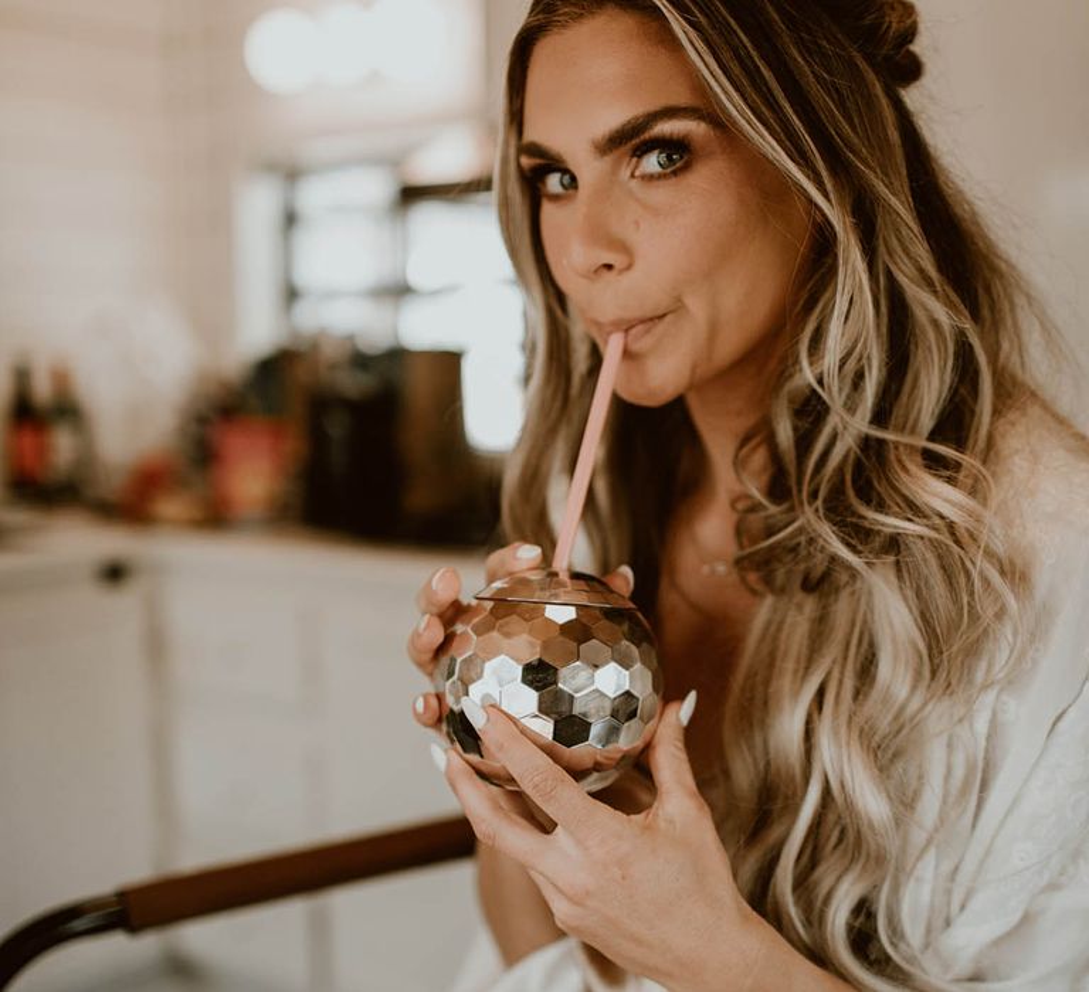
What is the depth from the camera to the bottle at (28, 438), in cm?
277.0
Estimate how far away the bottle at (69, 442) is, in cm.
278.1
